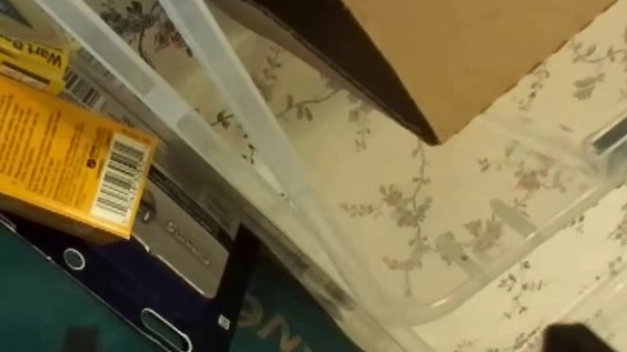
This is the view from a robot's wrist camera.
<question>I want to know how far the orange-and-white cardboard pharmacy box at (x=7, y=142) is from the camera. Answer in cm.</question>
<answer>32.9</answer>
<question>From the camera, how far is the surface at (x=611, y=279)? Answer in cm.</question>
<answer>83.0</answer>
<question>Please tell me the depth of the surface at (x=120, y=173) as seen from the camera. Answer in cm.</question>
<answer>35.5</answer>
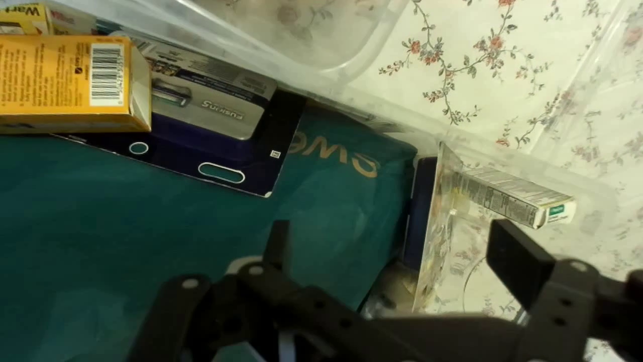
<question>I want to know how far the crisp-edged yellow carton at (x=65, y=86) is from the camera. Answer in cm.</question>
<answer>21.2</answer>
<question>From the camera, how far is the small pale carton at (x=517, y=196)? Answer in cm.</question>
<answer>32.7</answer>
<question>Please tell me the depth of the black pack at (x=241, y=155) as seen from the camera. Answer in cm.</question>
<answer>26.9</answer>
